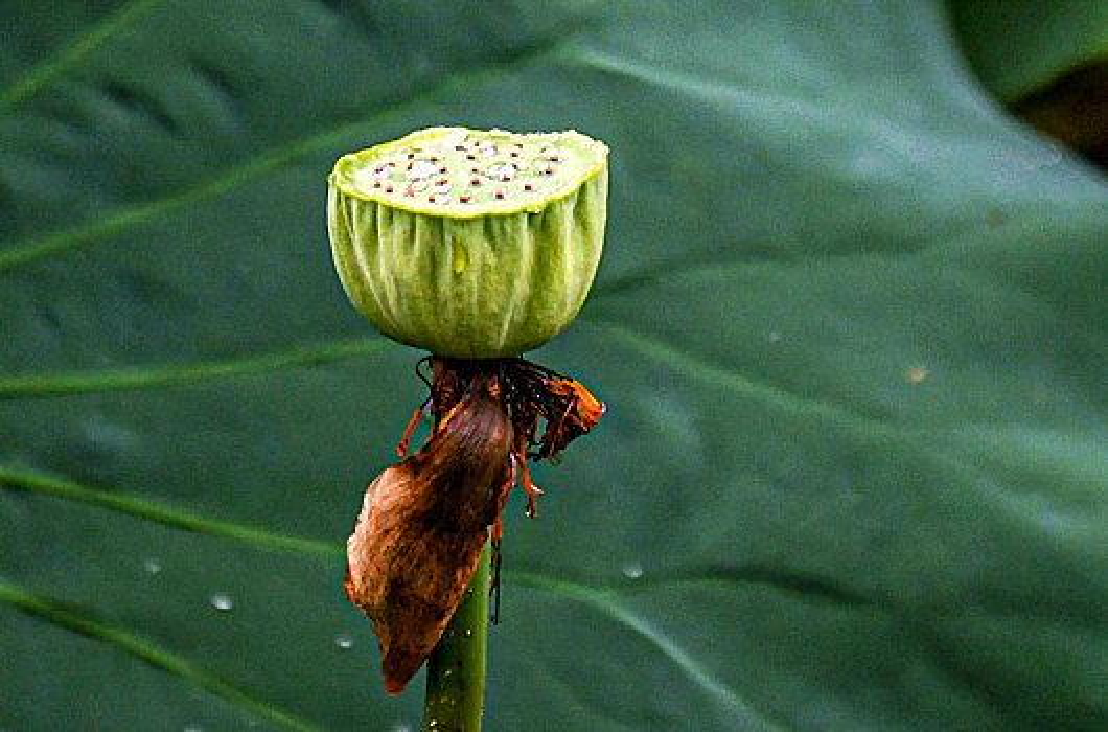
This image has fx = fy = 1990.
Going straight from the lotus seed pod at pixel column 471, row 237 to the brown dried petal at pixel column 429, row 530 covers 0.081 m.
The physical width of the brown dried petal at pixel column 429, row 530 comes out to 0.032 m.
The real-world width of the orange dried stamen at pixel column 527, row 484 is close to 0.004 m.
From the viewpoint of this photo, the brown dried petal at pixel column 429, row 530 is 0.509 m away.
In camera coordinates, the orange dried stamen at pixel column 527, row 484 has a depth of 0.552 m.
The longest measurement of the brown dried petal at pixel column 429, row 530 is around 0.083 m.
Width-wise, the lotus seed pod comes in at 0.066 m.
